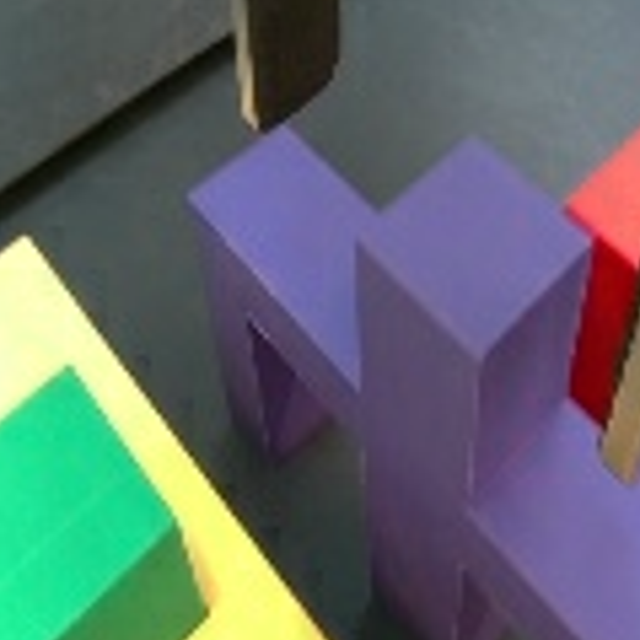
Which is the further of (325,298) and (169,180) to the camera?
(169,180)

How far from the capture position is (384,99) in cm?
33.0

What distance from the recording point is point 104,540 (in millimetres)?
144

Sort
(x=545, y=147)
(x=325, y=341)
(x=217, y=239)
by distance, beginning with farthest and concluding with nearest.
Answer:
(x=545, y=147) > (x=217, y=239) > (x=325, y=341)

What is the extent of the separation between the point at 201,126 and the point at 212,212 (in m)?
0.13

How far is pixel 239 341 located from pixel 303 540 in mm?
46

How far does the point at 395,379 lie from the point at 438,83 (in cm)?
19.4

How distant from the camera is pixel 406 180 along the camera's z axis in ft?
1.00

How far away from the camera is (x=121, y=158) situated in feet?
1.06

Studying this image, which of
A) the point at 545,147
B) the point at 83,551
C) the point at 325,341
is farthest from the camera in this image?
the point at 545,147

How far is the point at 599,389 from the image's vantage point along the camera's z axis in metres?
0.21

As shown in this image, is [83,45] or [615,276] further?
[83,45]

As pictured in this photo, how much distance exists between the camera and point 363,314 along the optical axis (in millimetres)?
158

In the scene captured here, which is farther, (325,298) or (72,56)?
(72,56)

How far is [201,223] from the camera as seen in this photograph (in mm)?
208

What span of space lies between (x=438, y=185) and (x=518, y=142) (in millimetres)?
169

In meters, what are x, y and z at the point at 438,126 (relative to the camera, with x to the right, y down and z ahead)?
(0.045, -0.054, 0.320)

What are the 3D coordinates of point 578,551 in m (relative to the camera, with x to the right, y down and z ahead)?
(0.048, 0.032, 0.150)

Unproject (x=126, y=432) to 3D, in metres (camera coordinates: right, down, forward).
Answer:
(-0.042, 0.019, 0.189)

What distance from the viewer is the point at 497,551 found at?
0.505 ft

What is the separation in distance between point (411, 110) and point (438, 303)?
19.6cm

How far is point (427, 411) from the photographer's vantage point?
0.507 ft

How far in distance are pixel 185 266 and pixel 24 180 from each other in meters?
0.07
